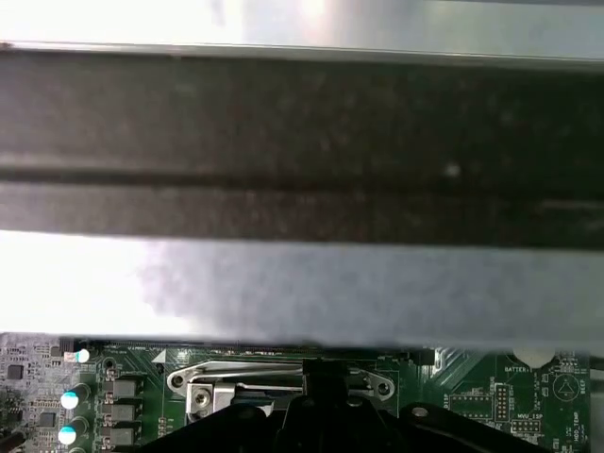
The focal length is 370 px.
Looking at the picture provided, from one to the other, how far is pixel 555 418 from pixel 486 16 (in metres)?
0.203

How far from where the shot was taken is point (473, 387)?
0.558 feet

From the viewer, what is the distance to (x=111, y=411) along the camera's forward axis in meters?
0.167

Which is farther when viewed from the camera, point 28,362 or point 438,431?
point 28,362

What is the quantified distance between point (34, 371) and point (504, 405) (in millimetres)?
216

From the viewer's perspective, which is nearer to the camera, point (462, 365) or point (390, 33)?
point (462, 365)

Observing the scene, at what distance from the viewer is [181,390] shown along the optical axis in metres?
0.167

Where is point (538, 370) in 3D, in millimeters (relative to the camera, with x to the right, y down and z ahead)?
(109, 64, 171)

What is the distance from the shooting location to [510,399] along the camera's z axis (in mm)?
170

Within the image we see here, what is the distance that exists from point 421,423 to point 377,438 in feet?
0.052

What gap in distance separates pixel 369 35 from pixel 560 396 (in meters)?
0.201

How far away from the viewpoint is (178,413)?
0.168 metres

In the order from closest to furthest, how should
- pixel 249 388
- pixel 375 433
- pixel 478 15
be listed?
1. pixel 375 433
2. pixel 249 388
3. pixel 478 15

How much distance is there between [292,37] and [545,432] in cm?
22.9

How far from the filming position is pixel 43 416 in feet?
0.548

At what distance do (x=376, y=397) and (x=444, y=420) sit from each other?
6.8 centimetres

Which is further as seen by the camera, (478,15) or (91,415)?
(478,15)

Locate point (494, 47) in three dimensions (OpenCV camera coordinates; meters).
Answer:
(0.102, -0.097, 0.196)

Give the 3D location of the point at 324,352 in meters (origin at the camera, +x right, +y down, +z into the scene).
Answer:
(0.010, 0.055, 0.169)

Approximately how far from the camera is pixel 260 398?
6.45 inches

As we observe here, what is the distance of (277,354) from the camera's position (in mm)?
166

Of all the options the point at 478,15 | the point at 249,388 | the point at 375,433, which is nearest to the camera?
the point at 375,433

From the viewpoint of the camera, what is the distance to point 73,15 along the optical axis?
0.649ft
